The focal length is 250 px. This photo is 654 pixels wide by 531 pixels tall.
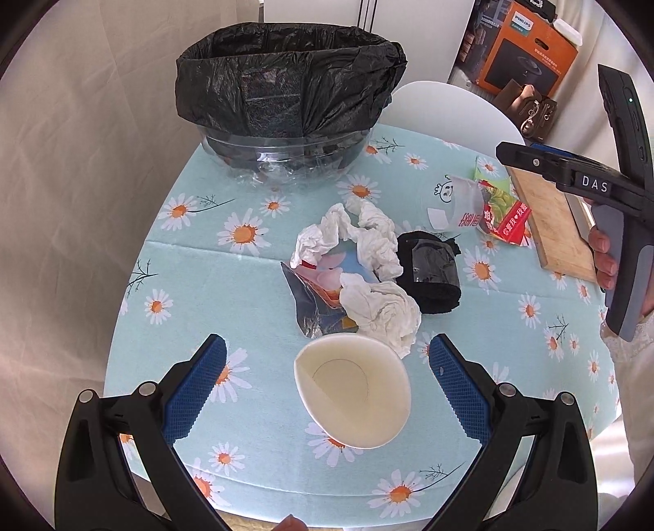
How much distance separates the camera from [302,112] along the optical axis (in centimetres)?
18.0

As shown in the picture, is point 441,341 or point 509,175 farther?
point 509,175

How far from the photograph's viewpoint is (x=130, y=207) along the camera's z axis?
1.382 ft

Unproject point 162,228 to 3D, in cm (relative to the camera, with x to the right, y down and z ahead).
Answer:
(-21.1, -4.8, 27.3)

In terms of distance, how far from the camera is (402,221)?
0.31 m

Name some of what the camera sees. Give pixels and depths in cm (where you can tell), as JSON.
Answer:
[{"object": "foil wrapper", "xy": [315, 302], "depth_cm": 21.2}, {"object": "wooden cutting board", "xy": [552, 221]}, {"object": "clear plastic bag", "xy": [454, 204]}, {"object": "white paper cup", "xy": [354, 392], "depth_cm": 21.0}, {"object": "black pouch", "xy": [431, 272], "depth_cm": 22.1}, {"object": "red-and-green snack packet", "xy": [505, 215], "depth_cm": 29.3}]

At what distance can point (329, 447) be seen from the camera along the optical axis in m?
0.19

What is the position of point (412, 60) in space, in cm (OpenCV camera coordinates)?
(43.8, -105.1, 91.3)

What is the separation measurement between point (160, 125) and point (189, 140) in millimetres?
154

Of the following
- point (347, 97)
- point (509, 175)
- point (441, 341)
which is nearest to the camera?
point (441, 341)

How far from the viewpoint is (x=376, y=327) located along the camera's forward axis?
0.20 m

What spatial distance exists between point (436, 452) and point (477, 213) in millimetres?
273

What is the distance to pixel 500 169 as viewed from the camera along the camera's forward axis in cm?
40.0

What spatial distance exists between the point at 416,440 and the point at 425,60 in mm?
1474

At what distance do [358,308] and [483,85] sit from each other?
1.23 metres

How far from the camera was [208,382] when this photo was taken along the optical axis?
0.09 meters

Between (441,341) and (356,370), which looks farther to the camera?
(356,370)

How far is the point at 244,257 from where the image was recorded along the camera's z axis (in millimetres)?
267
